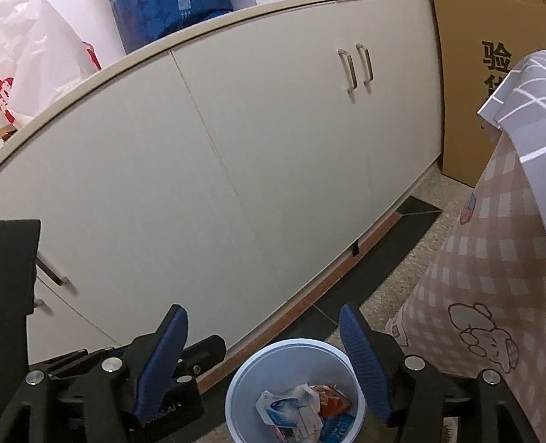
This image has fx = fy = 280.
[INFO] point (463, 219) depth from viewpoint: 16.7 cm.
[INFO] point (197, 108) observed depth: 41.7 cm.
[INFO] point (68, 333) compared to point (375, 20), nearer: Point (68, 333).
[INFO] lens-to-point (210, 258) distance: 55.6 cm.
[INFO] 3D distance between point (197, 108) and point (64, 207): 25.9 cm.
[INFO] range to point (64, 207): 34.2 cm.
[INFO] distance camera to point (230, 174): 50.8 cm.
